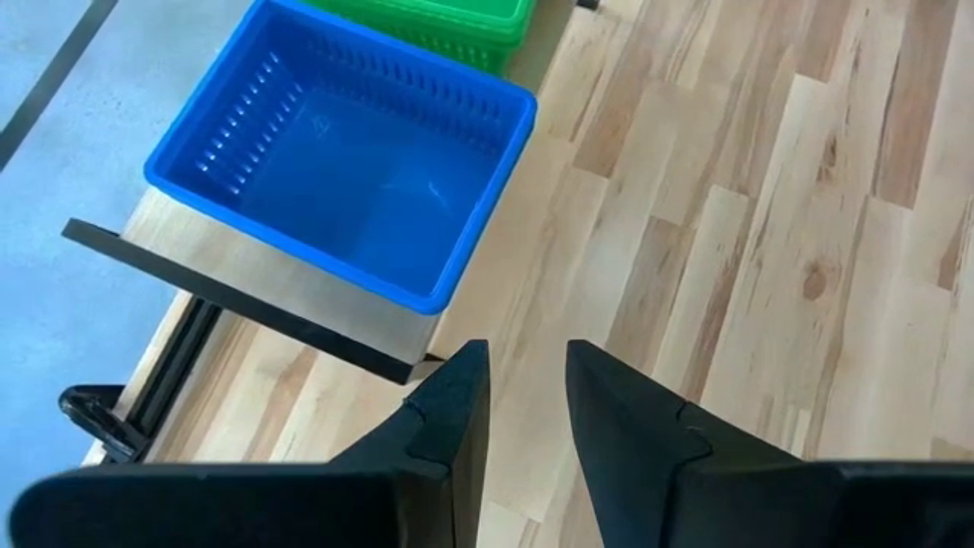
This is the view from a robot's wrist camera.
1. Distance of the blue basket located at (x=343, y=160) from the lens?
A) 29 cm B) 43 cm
A) 29 cm
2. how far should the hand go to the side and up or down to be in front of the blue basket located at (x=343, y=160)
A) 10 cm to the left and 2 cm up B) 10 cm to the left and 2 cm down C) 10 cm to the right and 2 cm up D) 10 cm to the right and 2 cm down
A) 10 cm to the left and 2 cm up
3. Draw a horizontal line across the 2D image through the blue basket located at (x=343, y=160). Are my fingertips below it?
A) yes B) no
A) yes
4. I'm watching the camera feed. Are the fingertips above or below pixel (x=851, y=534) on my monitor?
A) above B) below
A) above
